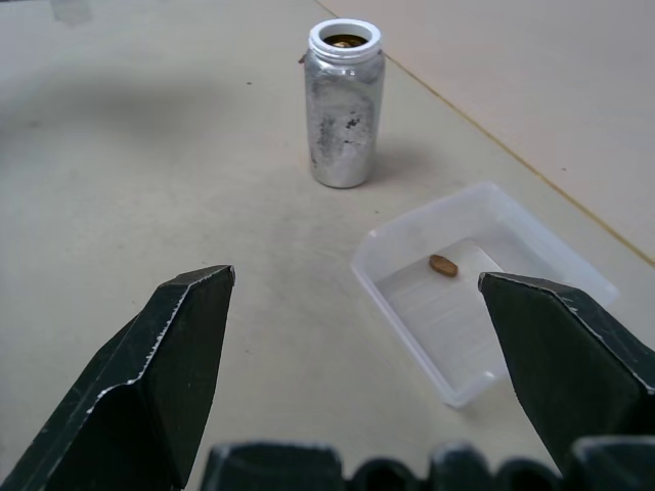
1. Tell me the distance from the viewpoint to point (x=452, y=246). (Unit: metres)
0.270 metres.
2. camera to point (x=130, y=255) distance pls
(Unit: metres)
0.269 metres.
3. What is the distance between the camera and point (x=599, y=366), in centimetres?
6.4 centimetres.
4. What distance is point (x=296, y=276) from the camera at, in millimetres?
258 millimetres.
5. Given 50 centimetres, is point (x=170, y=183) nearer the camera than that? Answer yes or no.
Yes.
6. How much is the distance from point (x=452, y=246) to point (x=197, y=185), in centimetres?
19.3 centimetres.
